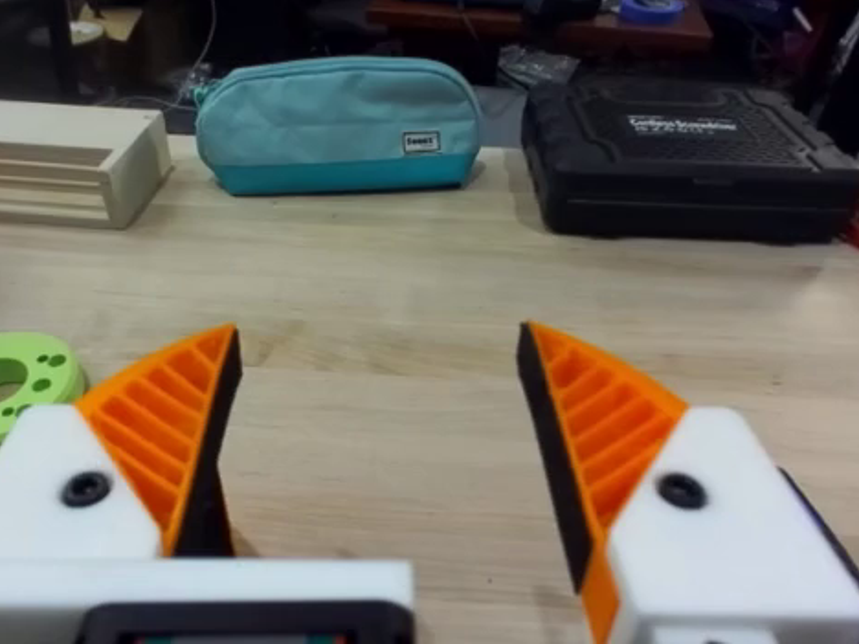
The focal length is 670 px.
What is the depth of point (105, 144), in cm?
52.4
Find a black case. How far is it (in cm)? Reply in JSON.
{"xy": [692, 149], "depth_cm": 50.6}
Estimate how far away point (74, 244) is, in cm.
50.7
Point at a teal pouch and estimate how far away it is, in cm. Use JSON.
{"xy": [333, 120], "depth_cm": 54.7}
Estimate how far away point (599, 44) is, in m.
1.314
